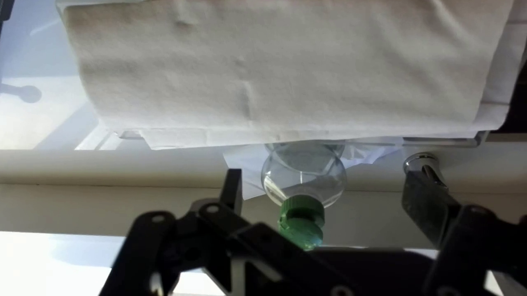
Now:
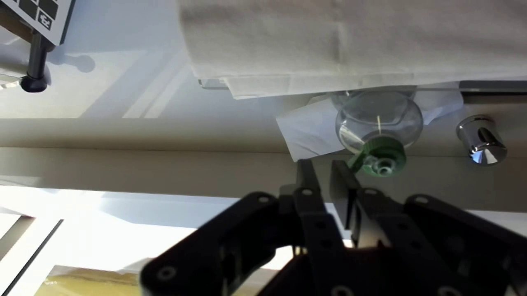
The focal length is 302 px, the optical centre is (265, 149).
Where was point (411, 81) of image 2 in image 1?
[327, 137]
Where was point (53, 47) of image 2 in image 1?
out of view
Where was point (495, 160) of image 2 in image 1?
hidden
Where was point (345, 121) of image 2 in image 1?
[269, 171]
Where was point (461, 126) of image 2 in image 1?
[407, 163]
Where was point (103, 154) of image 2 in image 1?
[46, 190]
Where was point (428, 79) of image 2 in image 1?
[343, 136]
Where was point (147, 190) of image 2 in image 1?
[89, 231]
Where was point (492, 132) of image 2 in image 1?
[435, 171]
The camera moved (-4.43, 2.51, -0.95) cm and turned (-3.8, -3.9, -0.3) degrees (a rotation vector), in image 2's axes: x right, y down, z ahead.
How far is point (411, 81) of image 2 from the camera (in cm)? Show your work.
Same point in image 1: (327, 137)
Lens distortion: small
Without the rotation = (327, 137) rotated by (3.8, 3.9, 0.3) degrees = (349, 117)
Shift in x = 349 - 411 = -62 px
Pixels from centre = 349 - 265 = 84 px
Depth = (focal length * move right - pixels from centre * move ahead) / shift = (302 * (-4.43) - 84 * (-0.95)) / (-62) = (-1337.86 - (-79.8)) / (-62) = -1258.06 / (-62) = 20.3 cm
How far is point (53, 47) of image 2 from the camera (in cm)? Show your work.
Same point in image 1: out of view, so can't triangulate
Estimated depth ~ 43.4 cm
